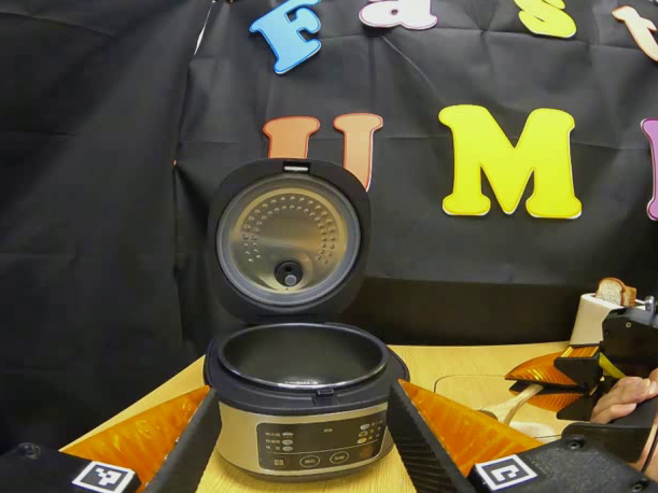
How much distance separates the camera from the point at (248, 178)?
About 0.392 m.

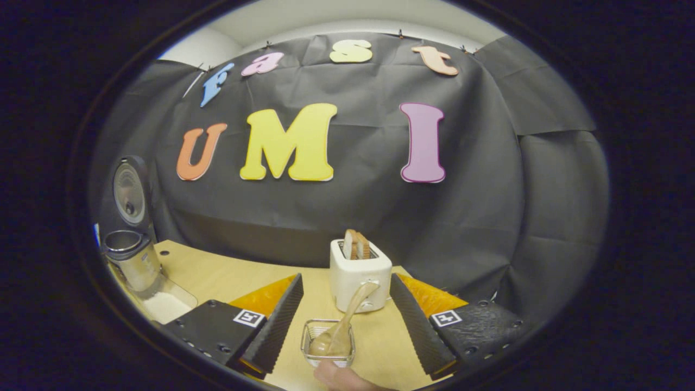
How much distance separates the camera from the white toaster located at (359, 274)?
About 0.328 m.

